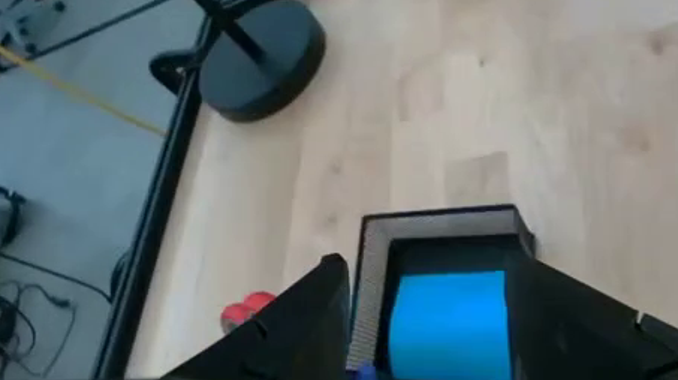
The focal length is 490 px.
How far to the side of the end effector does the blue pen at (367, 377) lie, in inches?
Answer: left by 0.6 in
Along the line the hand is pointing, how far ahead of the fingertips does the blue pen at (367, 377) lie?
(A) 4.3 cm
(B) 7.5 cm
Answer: (B) 7.5 cm
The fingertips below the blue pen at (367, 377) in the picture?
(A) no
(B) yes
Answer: (A) no
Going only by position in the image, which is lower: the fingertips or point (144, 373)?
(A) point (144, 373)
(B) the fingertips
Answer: (A) point (144, 373)
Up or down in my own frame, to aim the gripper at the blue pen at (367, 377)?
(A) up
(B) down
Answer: (B) down
